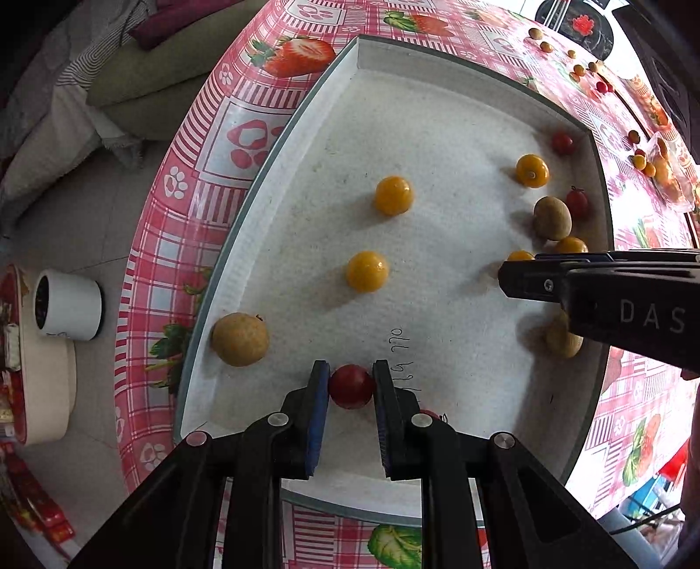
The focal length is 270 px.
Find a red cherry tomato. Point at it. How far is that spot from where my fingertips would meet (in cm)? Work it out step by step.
Where the fingertips would meet: at (352, 369), depth ≈ 13.1 cm
Red cherry tomato: at (351, 388), depth ≈ 11.1 cm
Ahead = object depth - fingertip depth = 11.1 - 13.1 = -2.0 cm
Right of the fingertips ≈ 0.0 cm
Down from the fingertips ≈ 0.3 cm
Total distance = √(ahead² + right² + down²) = √((-2.0)² + 0.0² + 0.3²) = 2.0 cm
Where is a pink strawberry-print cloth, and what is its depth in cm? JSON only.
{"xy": [263, 145], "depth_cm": 15.3}
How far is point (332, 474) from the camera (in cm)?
12.2
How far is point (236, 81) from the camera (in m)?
0.137
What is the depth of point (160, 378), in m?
0.113
